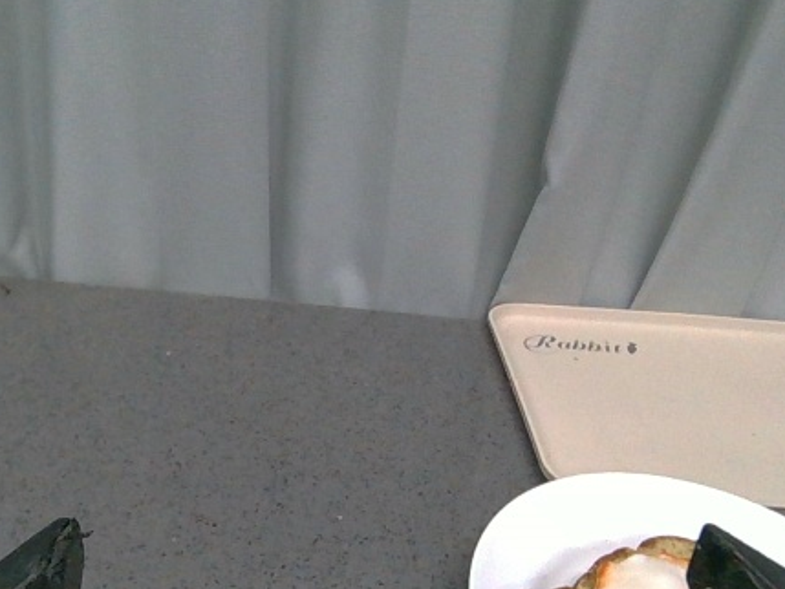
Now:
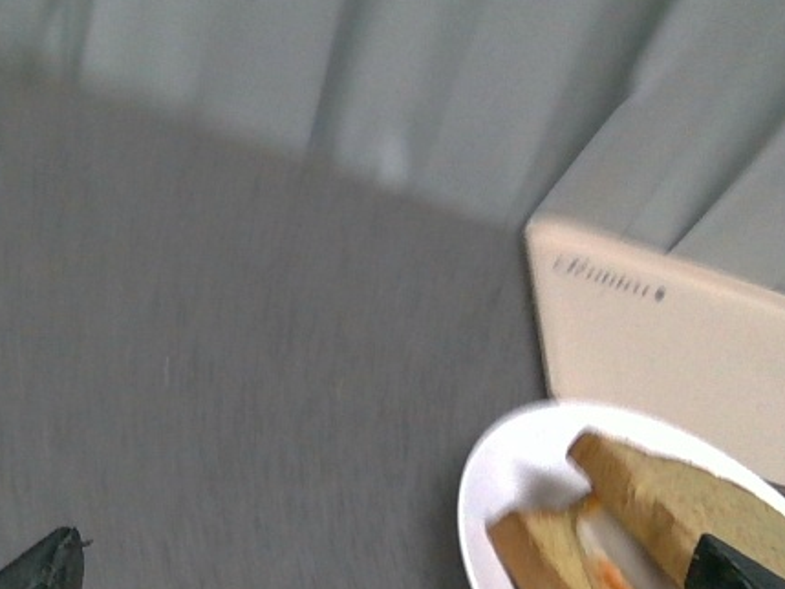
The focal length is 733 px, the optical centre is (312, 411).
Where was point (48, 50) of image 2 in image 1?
[21, 264]
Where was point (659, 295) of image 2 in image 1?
[631, 349]
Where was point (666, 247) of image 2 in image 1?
[626, 304]
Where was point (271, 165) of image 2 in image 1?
[240, 317]
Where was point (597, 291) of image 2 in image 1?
[570, 361]
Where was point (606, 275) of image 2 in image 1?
[576, 343]
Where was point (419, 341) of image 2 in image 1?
[409, 450]
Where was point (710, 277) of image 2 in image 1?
[677, 320]
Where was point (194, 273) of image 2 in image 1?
[185, 436]
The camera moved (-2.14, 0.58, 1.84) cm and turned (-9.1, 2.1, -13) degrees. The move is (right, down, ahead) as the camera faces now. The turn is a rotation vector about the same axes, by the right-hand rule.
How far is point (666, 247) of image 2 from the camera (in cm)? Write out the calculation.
Match in image 1: (626, 304)
Lens distortion: small
Without the rotation = (626, 304) rotated by (9.1, -2.1, 13) degrees = (633, 258)
Parallax in x = 633 - 666 = -33 px
Pixels from centre = 633 - 312 = 321 px
Depth = (focal length · move right - pixels from centre · move ahead) / parallax = (733 · (-2.14) - 321 · 1.84) / (-33) = (-1568.62 - 590.64) / (-33) = -2159.26 / (-33) = 65.4 cm
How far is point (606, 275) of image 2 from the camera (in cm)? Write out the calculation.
Match in image 1: (576, 343)
Lens distortion: small
Without the rotation = (576, 343) rotated by (9.1, -2.1, 13) degrees = (573, 285)
Parallax in x = 573 - 606 = -33 px
Pixels from centre = 573 - 312 = 261 px
Depth = (focal length · move right - pixels from centre · move ahead) / parallax = (733 · (-2.14) - 261 · 1.84) / (-33) = (-1568.62 - 480.24) / (-33) = -2048.86 / (-33) = 62.1 cm
